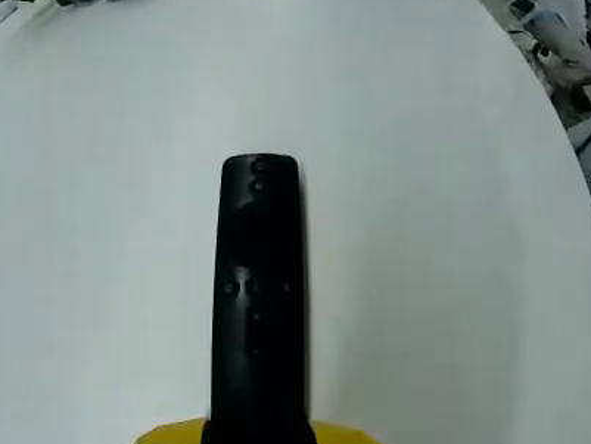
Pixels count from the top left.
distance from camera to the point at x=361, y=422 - 0.117 m.
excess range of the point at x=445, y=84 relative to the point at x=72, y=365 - 0.096 m.
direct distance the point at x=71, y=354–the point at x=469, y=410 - 0.210 m.
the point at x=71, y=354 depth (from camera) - 0.121 m.
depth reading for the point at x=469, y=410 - 0.119 m.
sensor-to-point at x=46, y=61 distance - 0.235 m.
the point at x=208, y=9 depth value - 0.253 m.
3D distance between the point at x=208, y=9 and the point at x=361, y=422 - 0.354 m.
